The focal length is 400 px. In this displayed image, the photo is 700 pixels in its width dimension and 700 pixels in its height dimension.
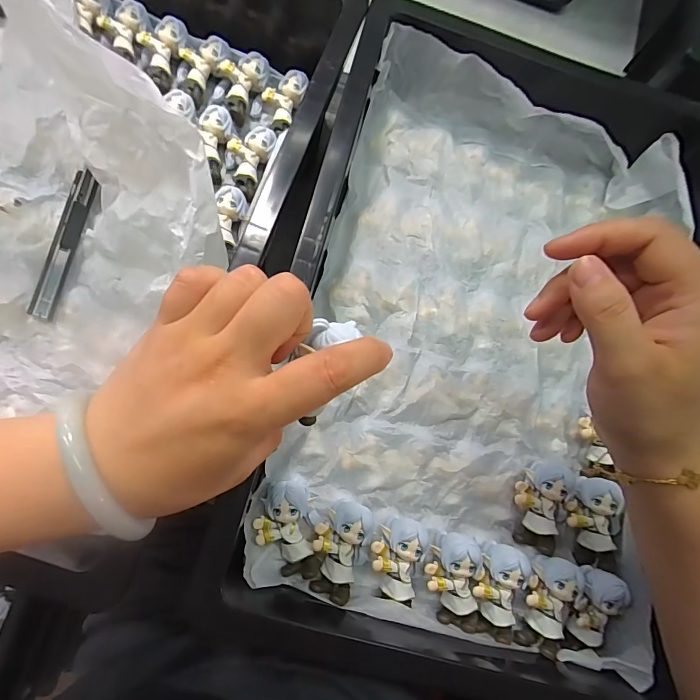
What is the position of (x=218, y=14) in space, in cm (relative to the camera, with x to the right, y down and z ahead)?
(-11.4, -28.1, 36.6)

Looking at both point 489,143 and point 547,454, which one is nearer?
point 547,454

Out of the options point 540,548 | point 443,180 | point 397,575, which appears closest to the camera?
point 397,575

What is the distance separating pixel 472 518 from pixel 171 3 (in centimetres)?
48.7

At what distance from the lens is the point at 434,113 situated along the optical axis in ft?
1.246

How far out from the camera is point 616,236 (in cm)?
18.6

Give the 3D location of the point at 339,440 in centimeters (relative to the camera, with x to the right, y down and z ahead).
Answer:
(-0.9, 7.2, 29.6)

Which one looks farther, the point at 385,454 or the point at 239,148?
the point at 239,148

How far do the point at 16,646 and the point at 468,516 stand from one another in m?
0.596

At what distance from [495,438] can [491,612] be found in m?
0.122

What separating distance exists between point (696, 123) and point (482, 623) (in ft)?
1.397

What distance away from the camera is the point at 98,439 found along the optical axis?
0.136 meters

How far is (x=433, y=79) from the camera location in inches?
14.03

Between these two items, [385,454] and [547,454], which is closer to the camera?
[385,454]

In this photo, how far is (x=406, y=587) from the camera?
9.68 inches

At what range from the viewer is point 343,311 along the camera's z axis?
318 millimetres

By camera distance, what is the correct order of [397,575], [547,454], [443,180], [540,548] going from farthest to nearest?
[443,180] > [547,454] > [540,548] > [397,575]

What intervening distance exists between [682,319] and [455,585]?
19.4 cm

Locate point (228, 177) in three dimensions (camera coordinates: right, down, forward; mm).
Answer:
(-108, -146, 357)

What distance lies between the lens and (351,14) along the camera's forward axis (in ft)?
1.036

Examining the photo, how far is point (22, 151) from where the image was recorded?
0.930 feet

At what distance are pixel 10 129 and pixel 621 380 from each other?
0.416m

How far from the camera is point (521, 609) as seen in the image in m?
0.276
